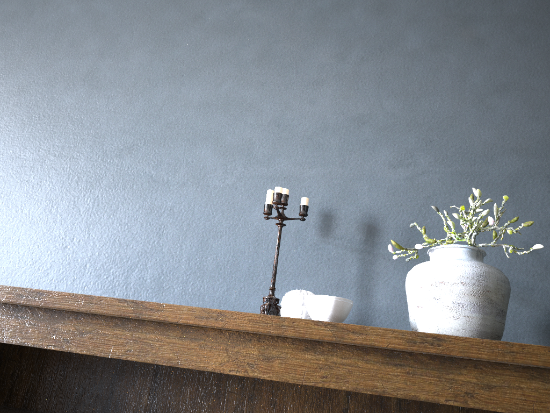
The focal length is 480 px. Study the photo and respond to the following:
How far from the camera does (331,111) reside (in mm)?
1704

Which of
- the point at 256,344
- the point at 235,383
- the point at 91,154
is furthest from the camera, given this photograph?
the point at 91,154

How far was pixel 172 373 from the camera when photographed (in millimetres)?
1448

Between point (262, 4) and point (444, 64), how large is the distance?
754 millimetres

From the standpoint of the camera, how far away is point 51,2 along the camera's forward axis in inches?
83.2

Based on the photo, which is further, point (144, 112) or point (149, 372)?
point (144, 112)

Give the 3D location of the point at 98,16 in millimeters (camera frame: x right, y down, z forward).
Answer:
(-755, -845, 2038)

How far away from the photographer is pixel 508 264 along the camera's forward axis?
4.70 ft

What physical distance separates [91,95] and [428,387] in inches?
64.1

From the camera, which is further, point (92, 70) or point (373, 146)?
point (92, 70)

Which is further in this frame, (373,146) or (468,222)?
(373,146)

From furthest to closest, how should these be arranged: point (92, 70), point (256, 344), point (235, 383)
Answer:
point (92, 70) > point (235, 383) > point (256, 344)

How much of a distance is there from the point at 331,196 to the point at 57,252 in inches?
39.0

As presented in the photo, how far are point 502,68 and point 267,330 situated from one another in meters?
1.27

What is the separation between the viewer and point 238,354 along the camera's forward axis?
106 centimetres

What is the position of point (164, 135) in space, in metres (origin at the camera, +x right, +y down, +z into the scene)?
(-0.42, -0.30, 1.79)

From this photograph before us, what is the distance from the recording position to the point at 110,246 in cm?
167

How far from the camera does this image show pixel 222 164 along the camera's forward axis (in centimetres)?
171

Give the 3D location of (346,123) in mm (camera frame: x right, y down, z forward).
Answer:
(253, -319, 1678)

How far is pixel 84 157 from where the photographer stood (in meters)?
1.81

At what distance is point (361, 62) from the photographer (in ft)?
5.74

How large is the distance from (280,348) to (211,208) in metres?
0.72

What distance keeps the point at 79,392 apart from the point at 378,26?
1.63m
